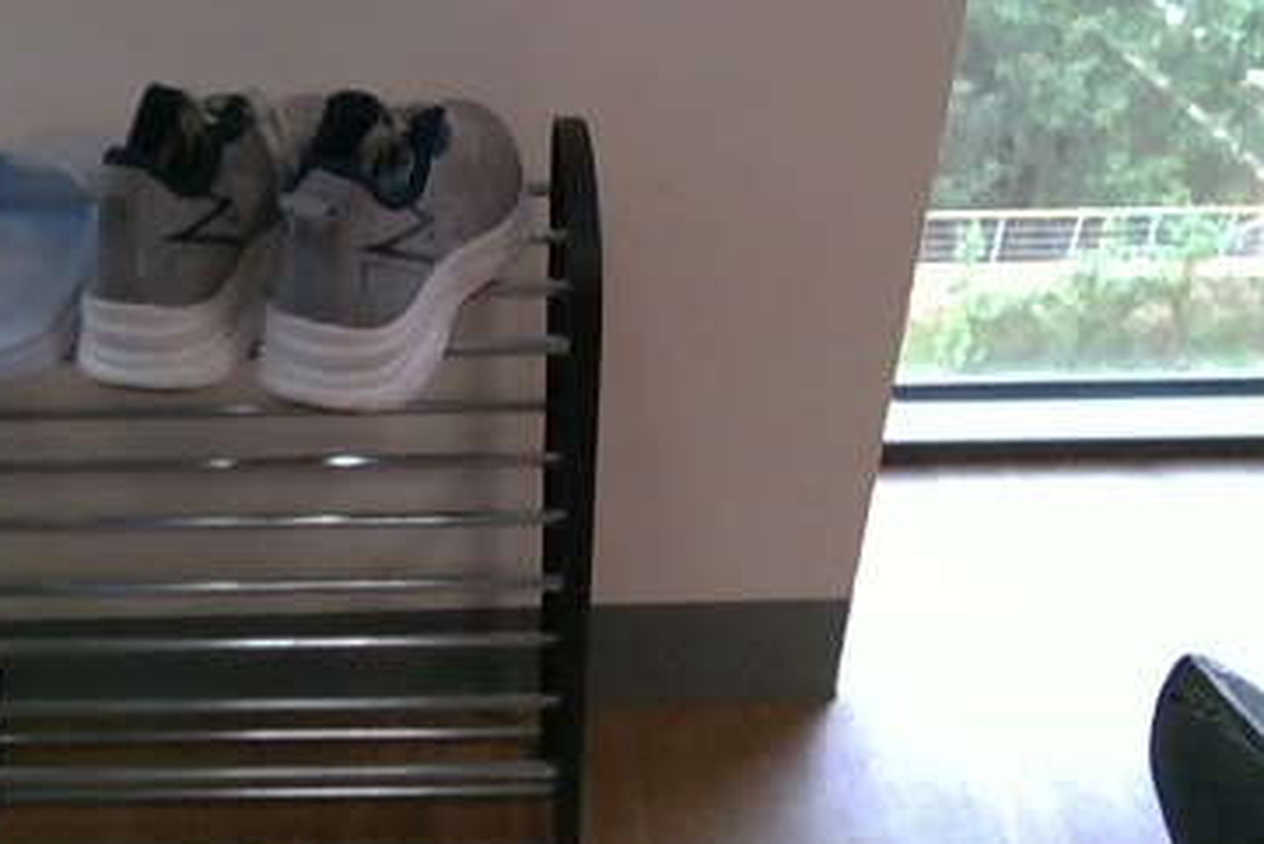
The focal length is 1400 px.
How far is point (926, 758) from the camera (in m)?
1.068
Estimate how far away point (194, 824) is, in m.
0.998
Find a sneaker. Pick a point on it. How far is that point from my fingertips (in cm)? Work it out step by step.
Where the fingertips would meet: pixel (572, 690), depth ≈ 10.0 cm
Sneaker: pixel (404, 204), depth ≈ 65.0 cm
Ahead = object depth − fingertip depth = 65.0 − 10.0 = 55.0 cm
Right of the fingertips ≈ -3.5 cm
Down from the fingertips ≈ -10.3 cm
Total distance = √(ahead² + right² + down²) = √(55.0² + (-3.5)² + (-10.3)²) = 56.1 cm
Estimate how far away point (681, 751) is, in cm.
106.8
